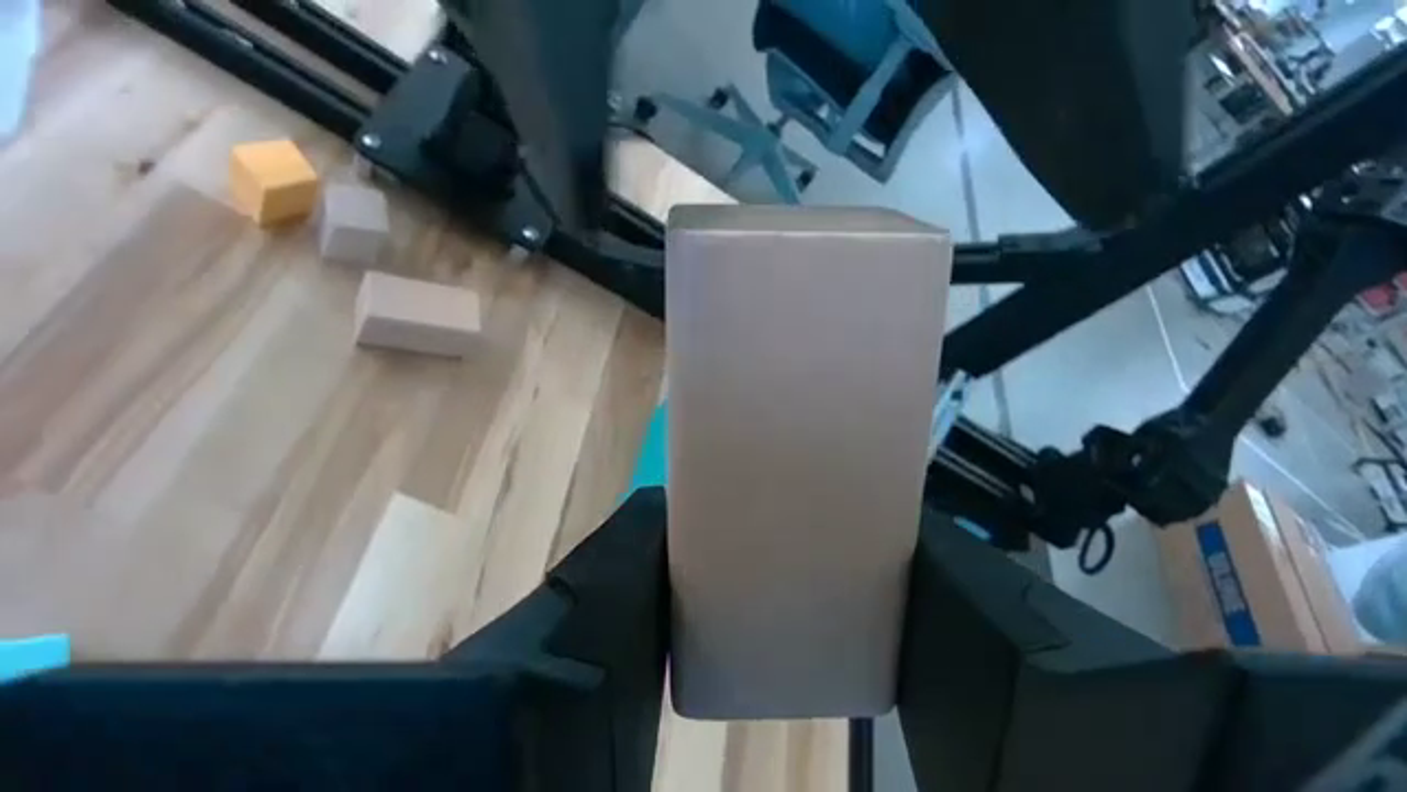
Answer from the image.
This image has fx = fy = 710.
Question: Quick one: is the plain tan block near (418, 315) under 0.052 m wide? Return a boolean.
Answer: true

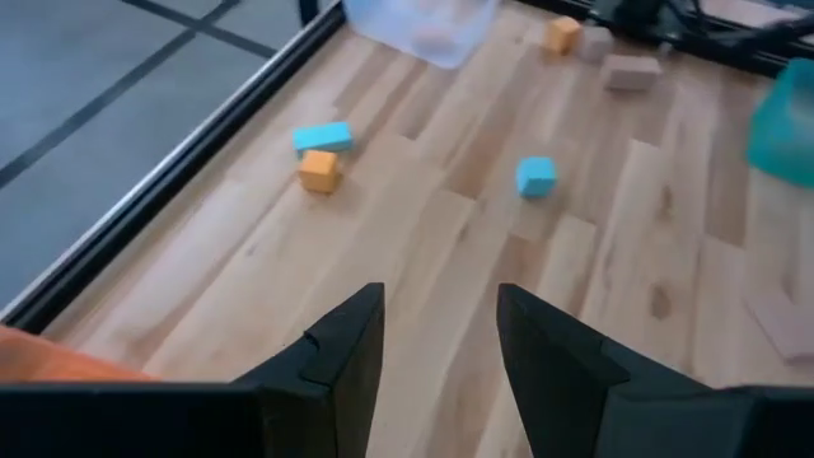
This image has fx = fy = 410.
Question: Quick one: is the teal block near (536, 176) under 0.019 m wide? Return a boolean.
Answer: false

